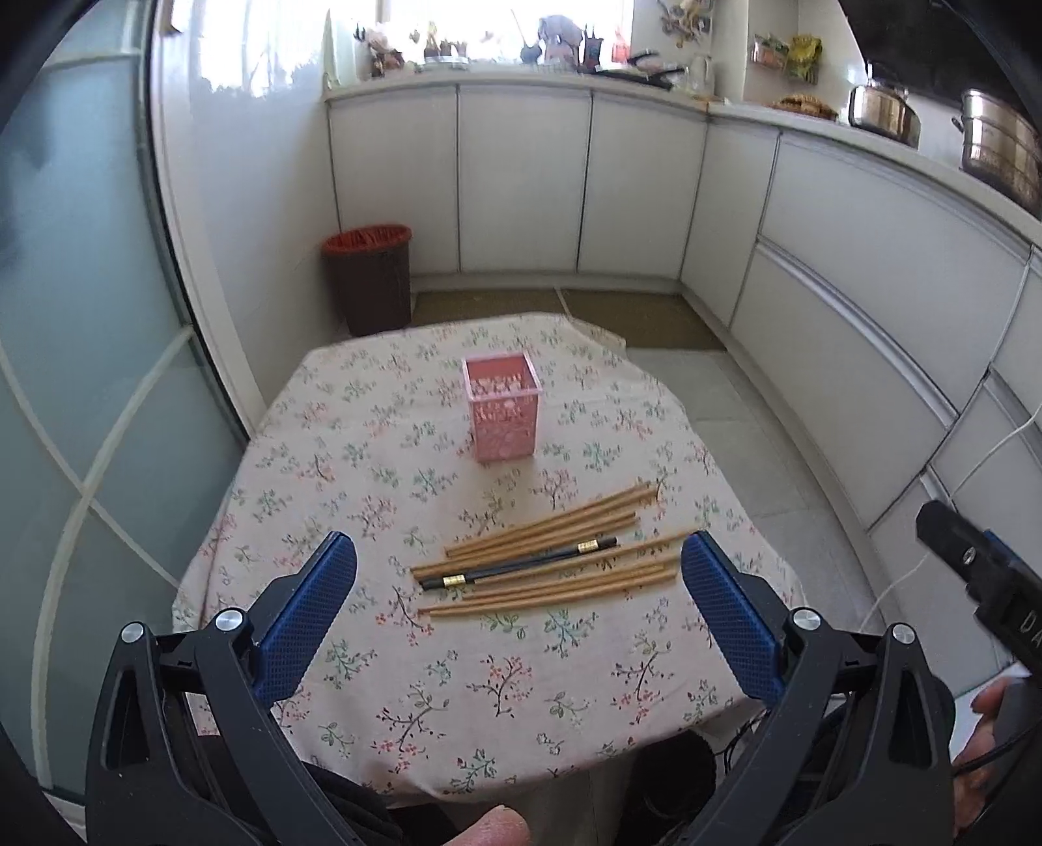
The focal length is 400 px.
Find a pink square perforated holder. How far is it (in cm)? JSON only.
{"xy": [503, 407], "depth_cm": 41.6}
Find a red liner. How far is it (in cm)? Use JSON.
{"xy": [371, 237], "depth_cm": 109.6}
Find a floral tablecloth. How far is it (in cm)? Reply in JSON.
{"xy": [404, 703], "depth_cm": 26.8}
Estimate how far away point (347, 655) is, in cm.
29.2
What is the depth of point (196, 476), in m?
0.379
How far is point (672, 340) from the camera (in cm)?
119.6
